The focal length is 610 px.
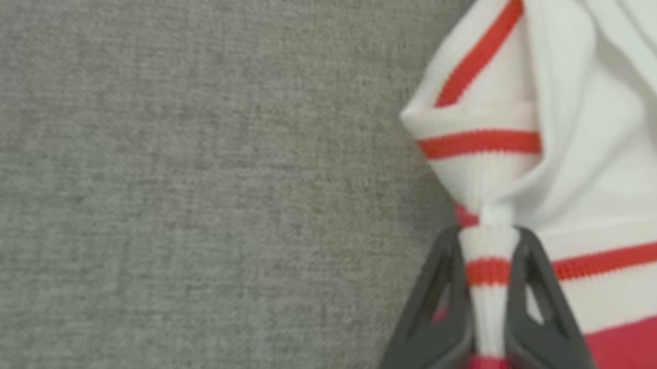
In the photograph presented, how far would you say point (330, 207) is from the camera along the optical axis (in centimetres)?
12.1

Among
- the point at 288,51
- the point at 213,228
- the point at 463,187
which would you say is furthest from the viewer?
the point at 288,51

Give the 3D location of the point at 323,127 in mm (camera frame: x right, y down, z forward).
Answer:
(-1, -12, 129)

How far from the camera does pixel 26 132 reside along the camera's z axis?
128 millimetres

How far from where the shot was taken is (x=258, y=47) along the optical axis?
13.9 cm

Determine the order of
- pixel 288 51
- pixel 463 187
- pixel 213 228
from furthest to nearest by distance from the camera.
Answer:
1. pixel 288 51
2. pixel 213 228
3. pixel 463 187

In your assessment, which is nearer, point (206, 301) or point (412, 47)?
point (206, 301)

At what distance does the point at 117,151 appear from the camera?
0.13 metres

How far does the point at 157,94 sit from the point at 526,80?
0.07 metres

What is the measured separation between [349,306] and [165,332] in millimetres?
31

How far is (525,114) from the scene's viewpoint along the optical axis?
0.10 m

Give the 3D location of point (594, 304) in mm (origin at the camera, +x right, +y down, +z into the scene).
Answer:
(49, 23, 107)

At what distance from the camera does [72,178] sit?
0.404 feet

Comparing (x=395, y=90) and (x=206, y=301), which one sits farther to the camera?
(x=395, y=90)

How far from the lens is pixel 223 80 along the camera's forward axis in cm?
13.4

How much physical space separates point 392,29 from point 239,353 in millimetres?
80

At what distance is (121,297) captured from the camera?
113 millimetres

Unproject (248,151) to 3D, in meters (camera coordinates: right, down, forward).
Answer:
(-0.015, -0.006, 0.126)

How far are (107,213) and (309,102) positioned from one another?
0.04 meters

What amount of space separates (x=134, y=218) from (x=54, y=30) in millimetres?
48

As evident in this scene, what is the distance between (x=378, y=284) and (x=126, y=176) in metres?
0.05

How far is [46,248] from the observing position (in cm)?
11.7

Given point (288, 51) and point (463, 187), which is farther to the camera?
point (288, 51)
